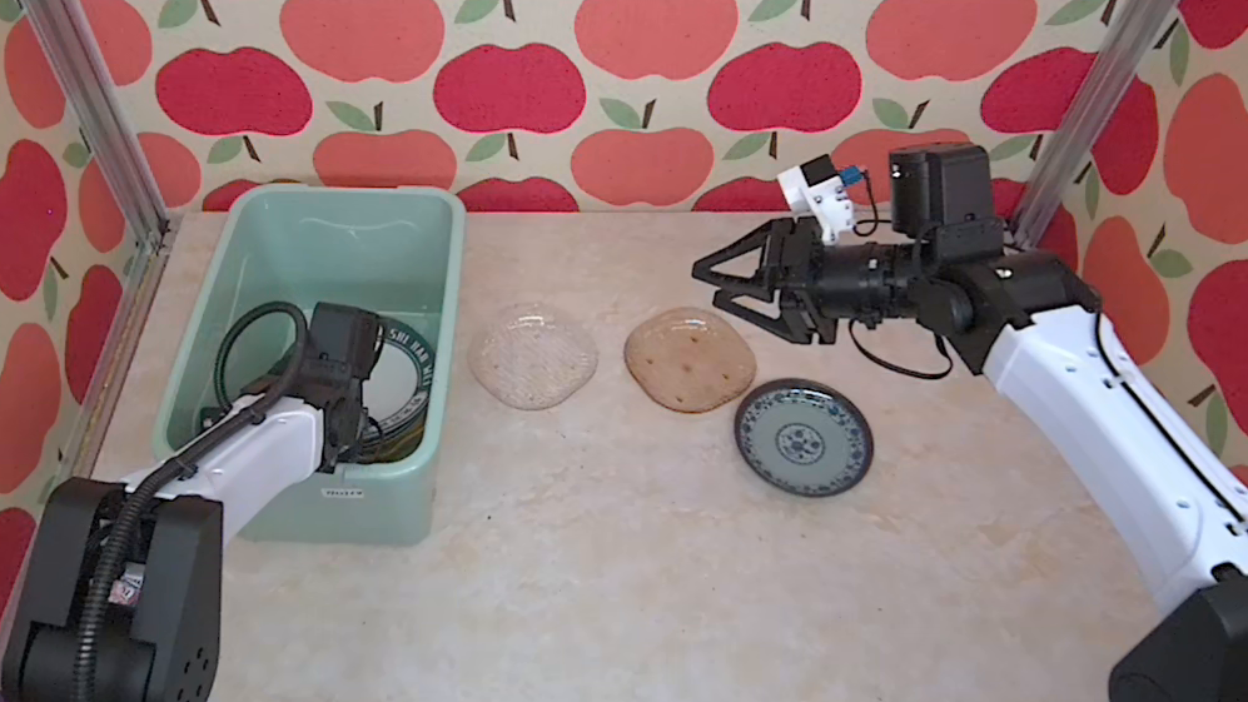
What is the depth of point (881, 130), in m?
1.171
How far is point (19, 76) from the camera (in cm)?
96.1
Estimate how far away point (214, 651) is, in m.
0.511
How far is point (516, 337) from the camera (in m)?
1.116
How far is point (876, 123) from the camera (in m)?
1.167
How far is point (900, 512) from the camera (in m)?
0.968
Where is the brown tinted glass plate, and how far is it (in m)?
(695, 361), 1.094 m
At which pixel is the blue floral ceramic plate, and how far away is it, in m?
(804, 436), 1.022 m
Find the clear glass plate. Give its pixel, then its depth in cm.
(532, 358), 109.6 cm
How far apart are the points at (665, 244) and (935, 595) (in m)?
0.529
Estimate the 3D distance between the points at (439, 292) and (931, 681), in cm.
59.4
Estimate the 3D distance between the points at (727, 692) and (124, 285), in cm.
91.1
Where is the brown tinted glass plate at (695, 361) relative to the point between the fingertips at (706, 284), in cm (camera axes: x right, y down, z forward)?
4.5, 8.3, 32.4
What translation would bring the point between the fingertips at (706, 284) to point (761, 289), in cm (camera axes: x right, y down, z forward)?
2.7, 0.6, -7.9
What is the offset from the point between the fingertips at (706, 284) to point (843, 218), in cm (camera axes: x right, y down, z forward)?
10.4, -5.3, -3.2
